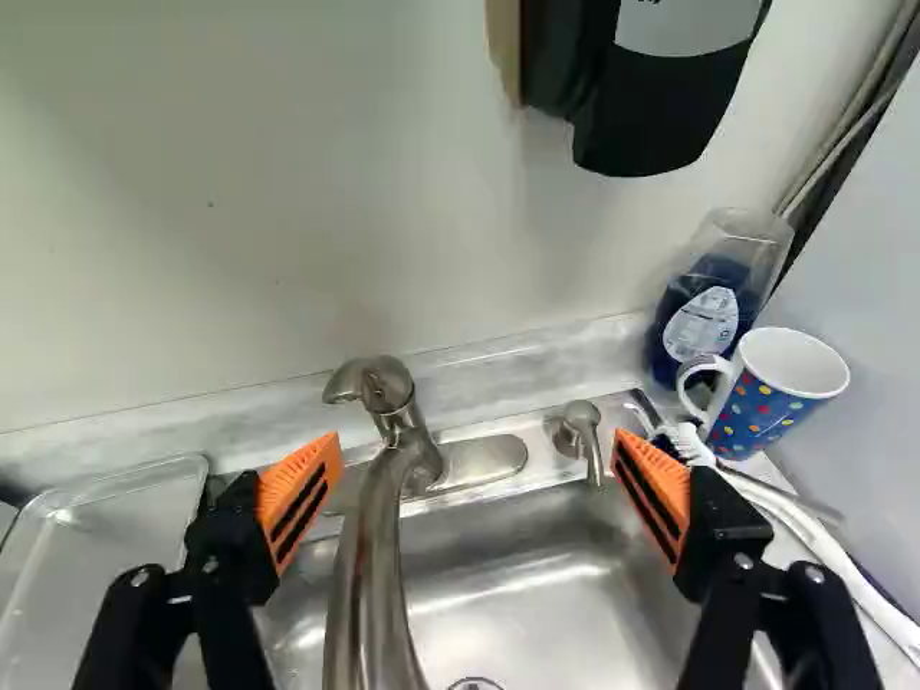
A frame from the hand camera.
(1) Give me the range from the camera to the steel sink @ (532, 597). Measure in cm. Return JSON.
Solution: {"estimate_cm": 48.4}
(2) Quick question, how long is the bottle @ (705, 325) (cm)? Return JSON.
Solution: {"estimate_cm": 21.1}
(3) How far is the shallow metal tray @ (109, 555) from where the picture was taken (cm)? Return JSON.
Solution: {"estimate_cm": 37.8}
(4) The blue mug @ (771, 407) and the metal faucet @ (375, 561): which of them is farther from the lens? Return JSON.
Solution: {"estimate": "blue mug"}
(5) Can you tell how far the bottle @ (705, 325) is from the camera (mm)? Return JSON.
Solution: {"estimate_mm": 357}
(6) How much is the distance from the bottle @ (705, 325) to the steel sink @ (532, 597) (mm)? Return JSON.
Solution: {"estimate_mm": 428}
